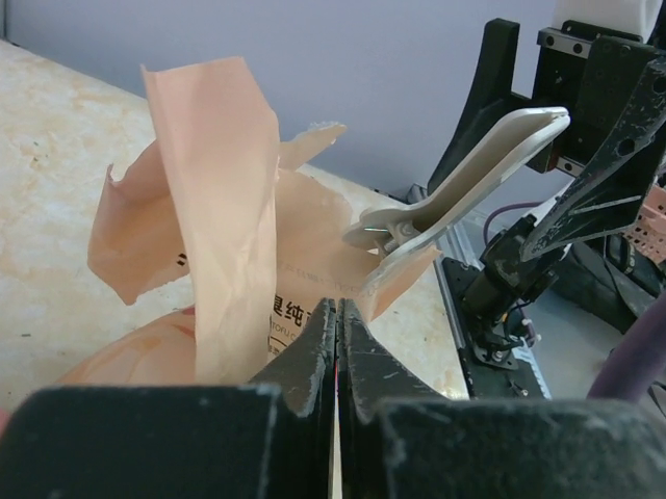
- Could you figure out which of point (439, 321) and point (654, 296) is farther away? Reply in plain English.
- Given point (439, 321) and point (654, 296), the farther one from the lens is point (654, 296).
- In this picture, how far from the camera is point (168, 304)? Reply in plain English.
- Point (168, 304) appears at a camera distance of 429 millimeters.
- In terms of distance to the camera, which is greater: point (93, 96) or point (150, 295)? Reply in plain English.
- In this photo, of point (93, 96) and point (150, 295), the more distant one is point (93, 96).
- What's the depth to point (446, 338)? Reply in plain English.
- Point (446, 338) has a depth from the camera of 579 millimeters.
- From this vantage point, how far off is point (9, 197)? Reply in plain English.
- The distance from the camera to point (9, 197) is 438 millimeters.
